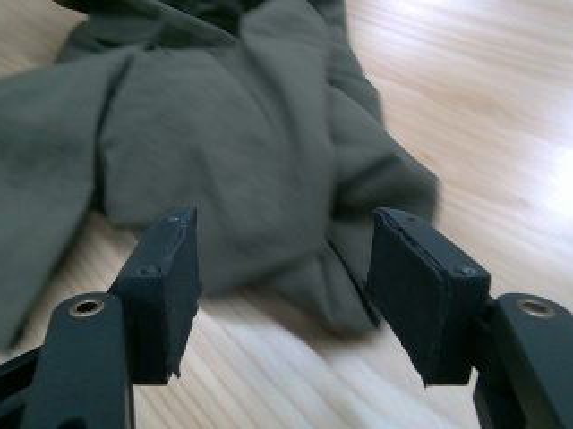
Out of the surface at (351,347) and the surface at (450,111), closest to the camera is the surface at (351,347).
The surface at (351,347) and the surface at (450,111) sit about 0.162 m from each other.
Between the surface at (0,222) and the surface at (475,156), the more distant from the lens is the surface at (475,156).
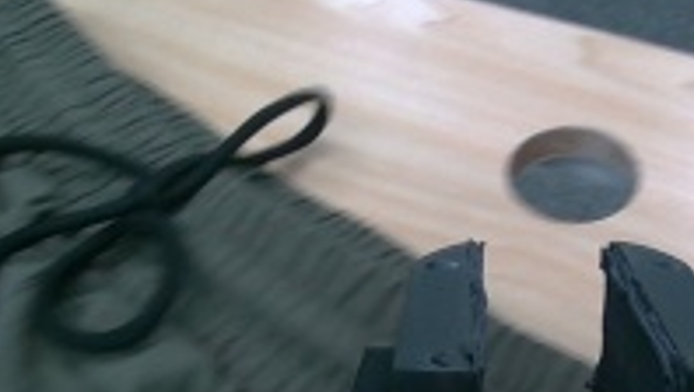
Out of the surface at (573,379) and the drawstring seen at (110,218), closest to the camera is the surface at (573,379).
The drawstring seen at (110,218) and the waistband seen at (247,218) sit about 0.050 m from each other.
Between the surface at (594,19) and the surface at (383,222), the more distant from the lens is the surface at (594,19).
